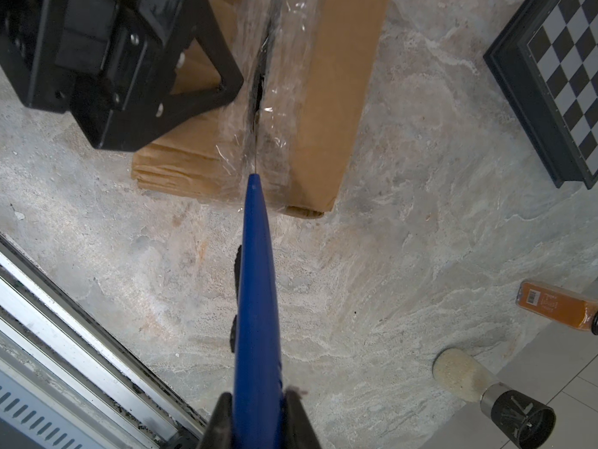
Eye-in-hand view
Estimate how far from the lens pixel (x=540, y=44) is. Approximately 41.1 cm
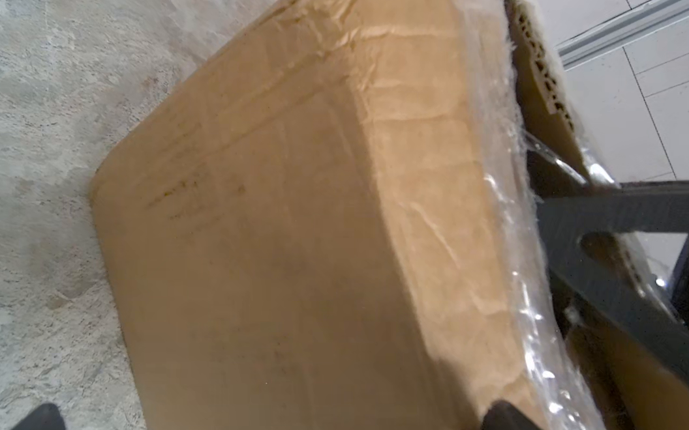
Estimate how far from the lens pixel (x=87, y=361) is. Approximately 18.1 cm
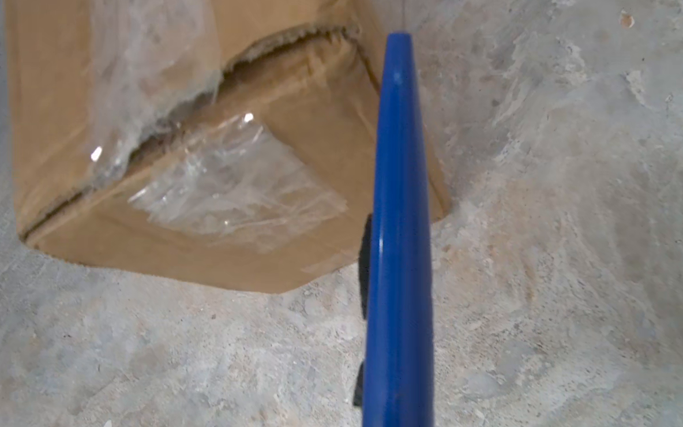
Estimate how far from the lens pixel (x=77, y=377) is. Approximately 33.2 cm
